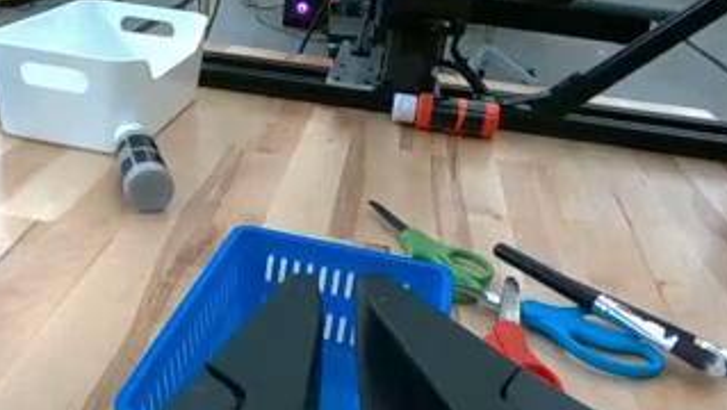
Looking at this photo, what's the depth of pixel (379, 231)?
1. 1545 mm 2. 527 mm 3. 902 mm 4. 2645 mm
2
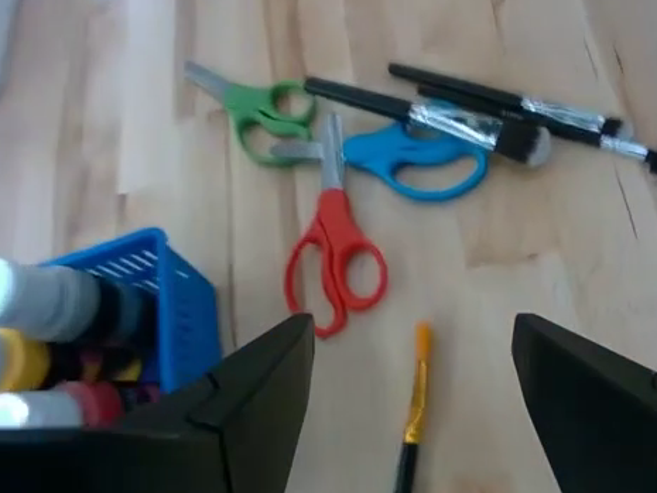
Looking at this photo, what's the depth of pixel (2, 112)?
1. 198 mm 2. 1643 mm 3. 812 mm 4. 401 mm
4
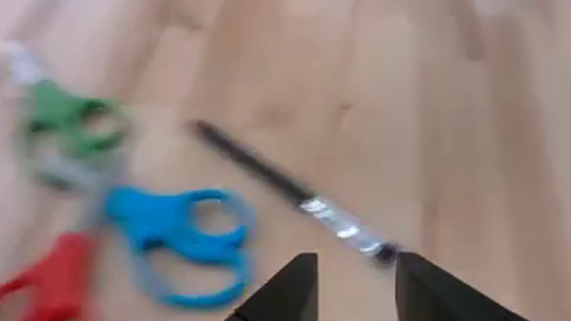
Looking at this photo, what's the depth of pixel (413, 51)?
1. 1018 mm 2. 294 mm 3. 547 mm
2
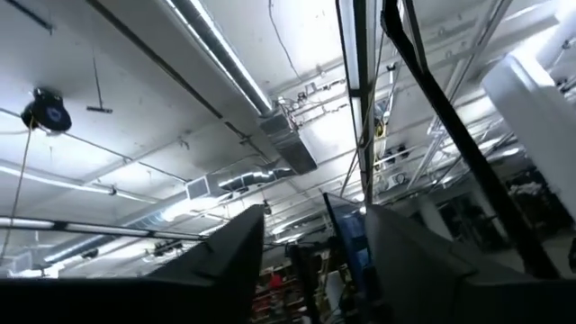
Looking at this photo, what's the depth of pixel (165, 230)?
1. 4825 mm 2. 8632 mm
1
